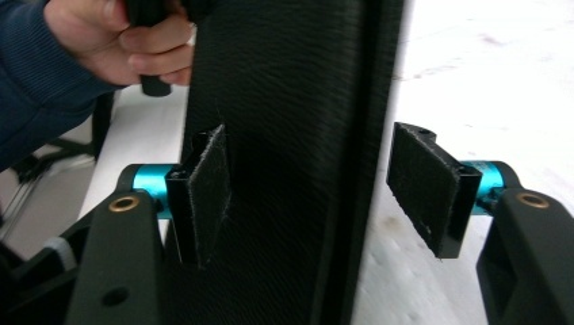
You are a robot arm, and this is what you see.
Order the point at x=515, y=220 and the point at x=485, y=25 by distance to the camera: which is closest? Answer: the point at x=515, y=220
How far away does the point at x=328, y=123 sit from the point where this was shot? Answer: ~9.7 cm
How far is the point at x=125, y=187 from where the picture was taken? Answer: ~8.2 cm
Please verify whether the lens is less than 10 cm from the point at x=410, y=100. Return a boolean. Answer: false
